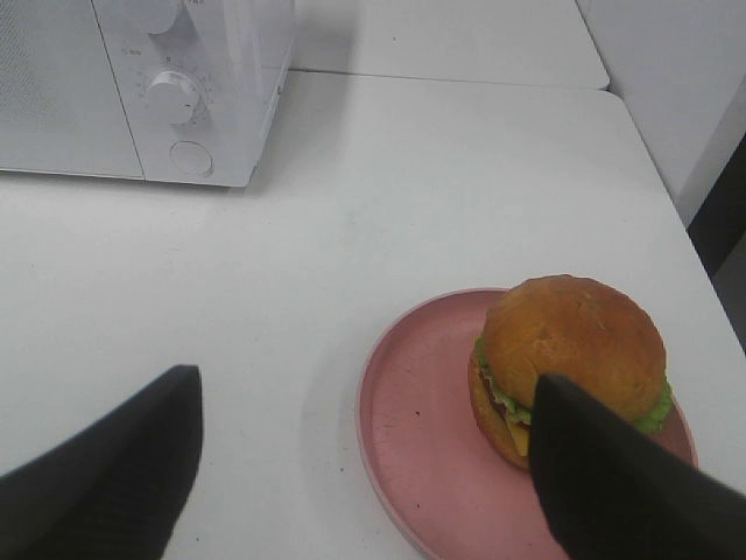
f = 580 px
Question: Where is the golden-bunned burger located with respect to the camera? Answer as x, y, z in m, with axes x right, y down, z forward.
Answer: (0.105, 0.045, 0.311)

